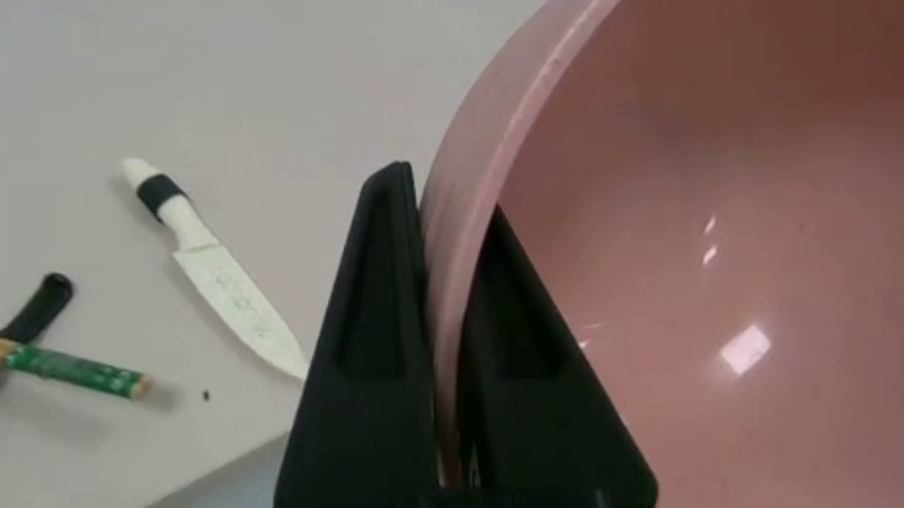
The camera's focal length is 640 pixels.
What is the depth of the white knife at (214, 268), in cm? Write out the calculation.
Physical size ≈ 2.7 cm
Endpoints: (195, 284), (232, 255)
Size in the image = √((232 - 195)² + (284 - 255)²) = 47 px
Depth = focal length × physical size / size in the image = 640 × 2.7 / 47 = 36.8 cm
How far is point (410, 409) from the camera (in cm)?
7.5
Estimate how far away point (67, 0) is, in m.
0.650
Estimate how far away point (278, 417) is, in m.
0.313
